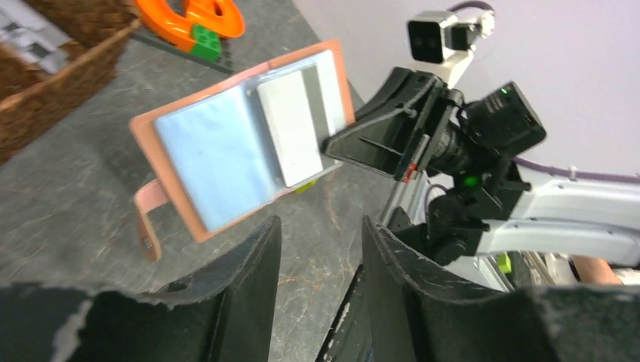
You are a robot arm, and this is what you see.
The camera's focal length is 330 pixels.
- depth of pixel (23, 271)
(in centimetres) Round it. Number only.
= 21
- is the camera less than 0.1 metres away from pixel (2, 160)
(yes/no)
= No
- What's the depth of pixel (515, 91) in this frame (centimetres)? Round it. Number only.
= 32
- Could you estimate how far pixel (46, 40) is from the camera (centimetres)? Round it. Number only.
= 27
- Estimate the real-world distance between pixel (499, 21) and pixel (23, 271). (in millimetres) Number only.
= 718
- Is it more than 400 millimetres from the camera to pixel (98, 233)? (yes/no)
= No
